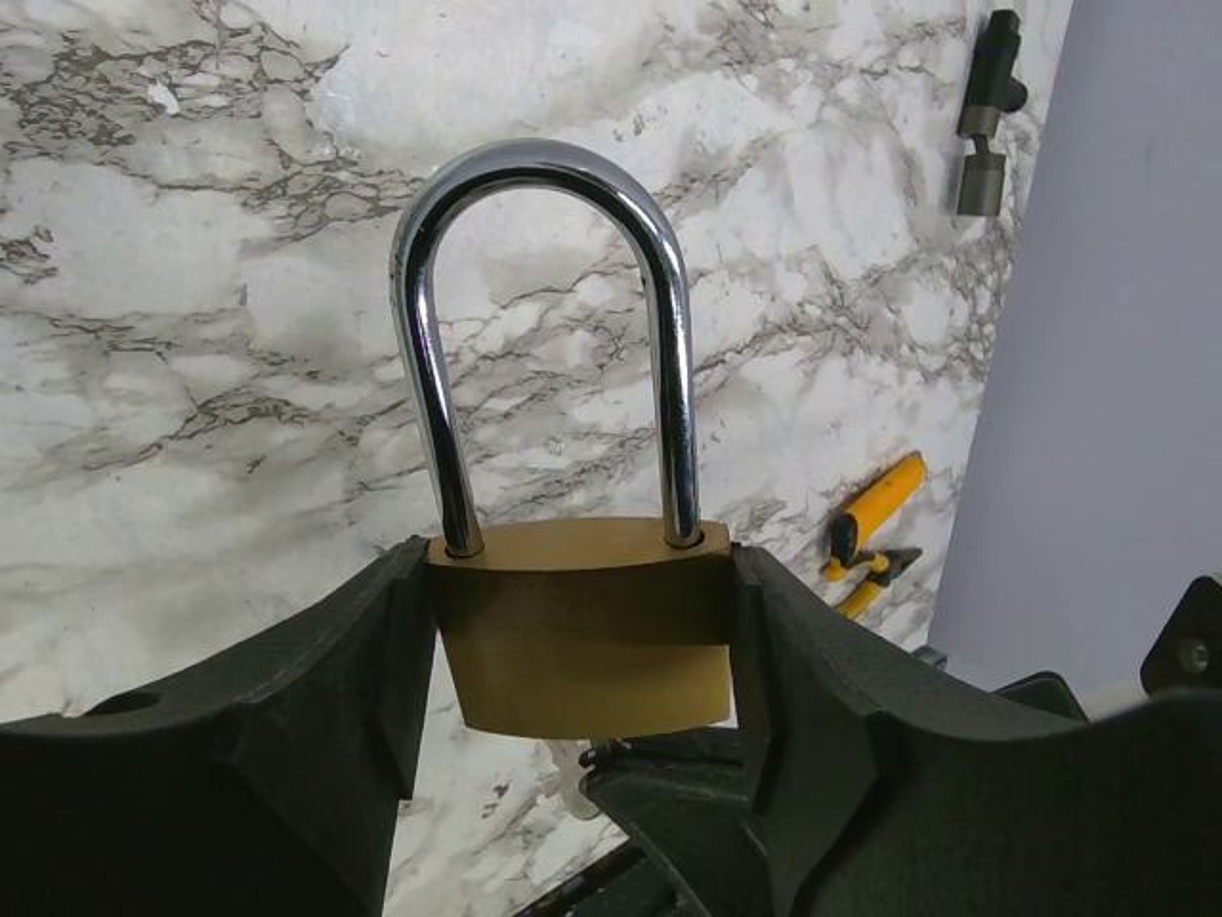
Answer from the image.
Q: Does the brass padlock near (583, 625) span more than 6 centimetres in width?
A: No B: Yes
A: A
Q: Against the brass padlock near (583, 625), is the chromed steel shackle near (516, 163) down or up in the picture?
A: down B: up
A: B
